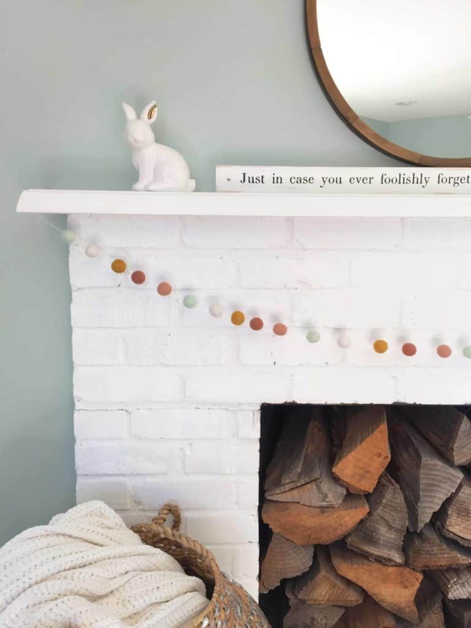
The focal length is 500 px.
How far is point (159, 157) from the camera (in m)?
0.876
